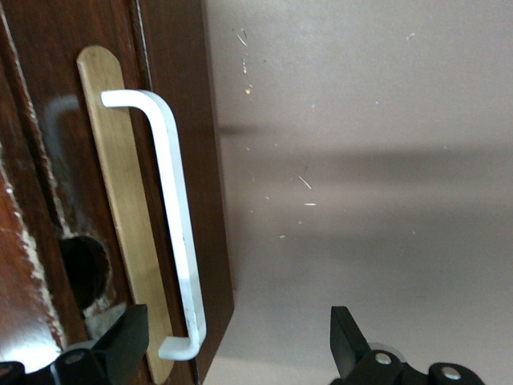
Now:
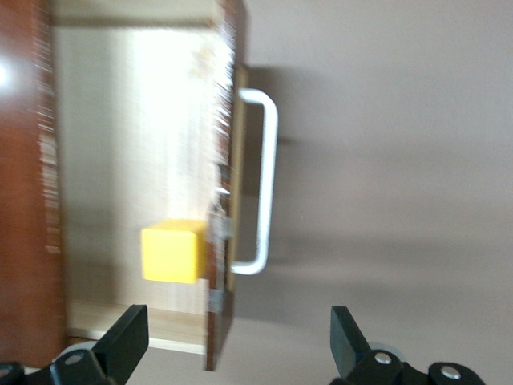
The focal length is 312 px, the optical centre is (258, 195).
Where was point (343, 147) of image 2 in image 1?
[489, 134]
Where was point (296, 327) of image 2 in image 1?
hidden
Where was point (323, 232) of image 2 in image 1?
[448, 253]
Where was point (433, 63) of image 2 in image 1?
out of view
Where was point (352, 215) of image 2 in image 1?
[495, 230]
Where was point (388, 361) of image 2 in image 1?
on the gripper
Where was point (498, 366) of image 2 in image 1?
out of view
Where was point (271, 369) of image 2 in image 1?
out of view
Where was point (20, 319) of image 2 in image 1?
out of view
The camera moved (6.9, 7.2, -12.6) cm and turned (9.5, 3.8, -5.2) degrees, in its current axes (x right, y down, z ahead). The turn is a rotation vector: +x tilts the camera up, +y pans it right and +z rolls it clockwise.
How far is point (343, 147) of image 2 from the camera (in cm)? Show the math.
Match in image 1: (489, 134)
Lens distortion: small
Without the rotation = (489, 134) rotated by (-9.5, -3.8, 5.2) degrees = (458, 207)
Parallax in x = 458 − 343 = 115 px
Pixels from centre = 458 − 258 = 200 px
Depth = (focal length × move right − pixels from centre × move ahead) / parallax = (312 × 6.9 − 200 × (-12.6)) / 115 = (2152.8 − (-2520)) / 115 = 4672.8 / 115 = 40.6 cm
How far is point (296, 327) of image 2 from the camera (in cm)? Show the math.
Match in image 1: hidden, so can't triangulate
Depth by eye ≈ 44.9 cm
